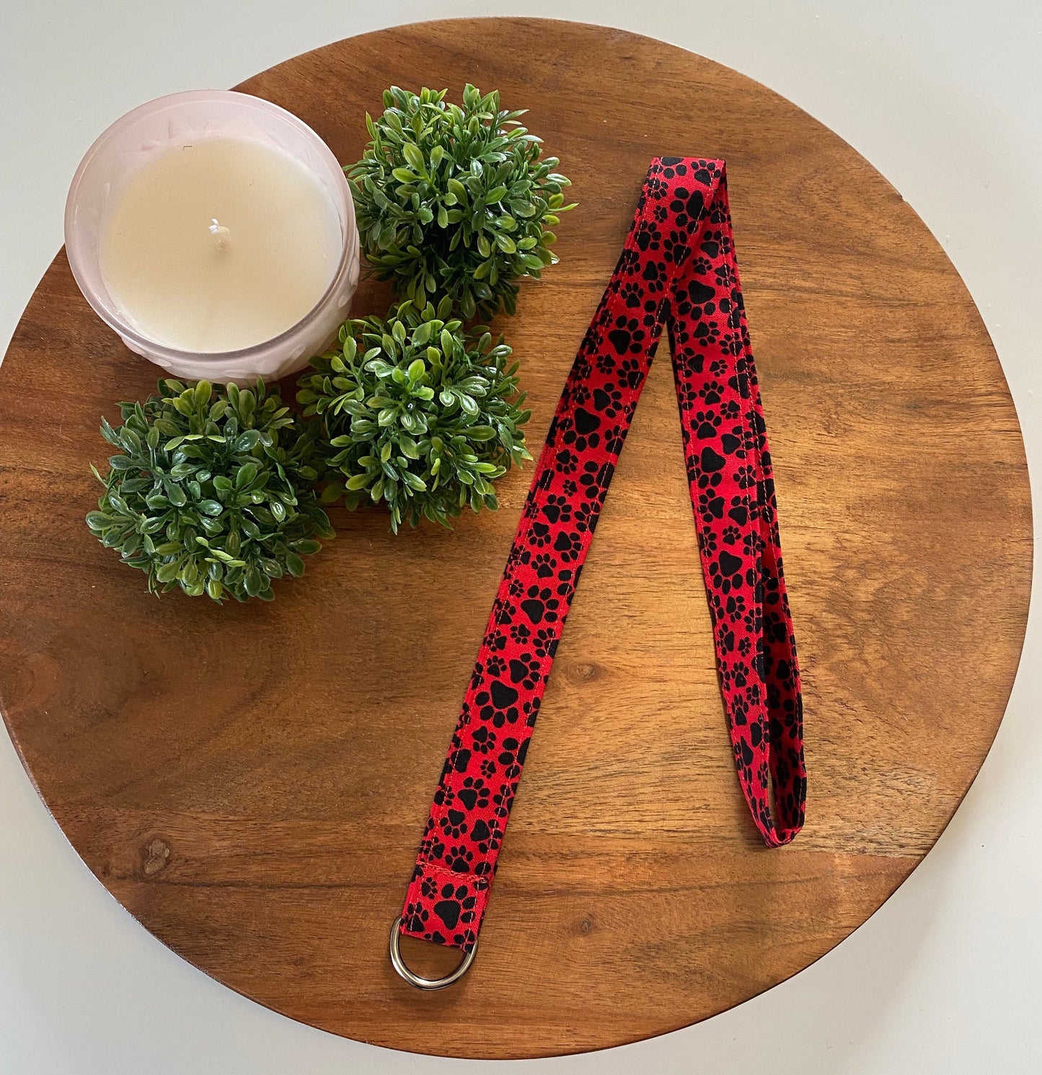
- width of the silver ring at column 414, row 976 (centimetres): 3
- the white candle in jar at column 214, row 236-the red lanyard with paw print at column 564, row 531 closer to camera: white candle in jar
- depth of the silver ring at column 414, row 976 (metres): 0.48
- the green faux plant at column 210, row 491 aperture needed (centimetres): 8
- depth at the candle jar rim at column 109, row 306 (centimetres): 43
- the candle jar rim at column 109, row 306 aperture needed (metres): 0.09
